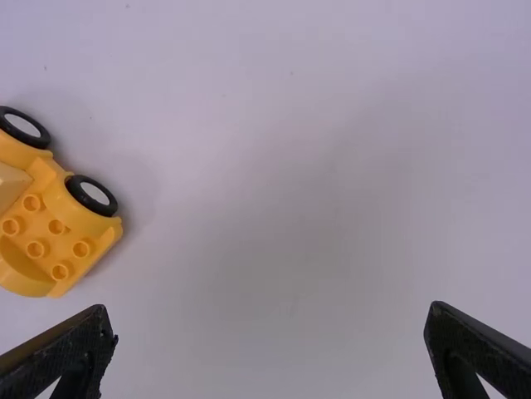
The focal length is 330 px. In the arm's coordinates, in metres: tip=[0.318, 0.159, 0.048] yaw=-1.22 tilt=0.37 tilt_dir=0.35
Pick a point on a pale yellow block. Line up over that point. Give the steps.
Pale yellow block: at (15, 180)
Where the gripper would land: (269, 253)
Offset right in the image ≈ -0.113 m
Offset up in the image ≈ 0.041 m
Image right, in the arm's axes = (cos(yaw), sin(yaw)) = (cos(-1.22), sin(-1.22)) = (0.344, -0.939)
Image up, in the arm's axes = (-sin(yaw), cos(yaw)) = (0.939, 0.344)
Move = offset right · image right + offset up · image up = -0.113 · (0.344, -0.939) + 0.041 · (0.939, 0.344) = (0.000, 0.120) m
Target = tip + move = (0.318, 0.159) + (0.000, 0.120) = (0.318, 0.279) m
Length of the move = √(0.000² + 0.120²) = 0.120 m
Lined up before the move (within 0.02 m)? 0.120 ≥ 0.02, so no
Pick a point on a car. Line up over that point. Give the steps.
Car: at (60, 222)
Where the gripper would land: (269, 253)
Offset right in the image ≈ -0.101 m
Offset up in the image ≈ 0.021 m
Image right, in the arm's axes = (cos(yaw), sin(yaw)) = (cos(-1.22), sin(-1.22)) = (0.344, -0.939)
Image up, in the arm's axes = (-sin(yaw), cos(yaw)) = (0.939, 0.344)
Move = offset right · image right + offset up · image up = -0.101 · (0.344, -0.939) + 0.021 · (0.939, 0.344) = (-0.015, 0.102) m
Target = tip + move = (0.318, 0.159) + (-0.015, 0.102) = (0.303, 0.261) m
Length of the move = √((-0.015)² + 0.102²) = 0.103 m
Lined up before the move (within 0.02 m)? 0.103 ≥ 0.02, so no
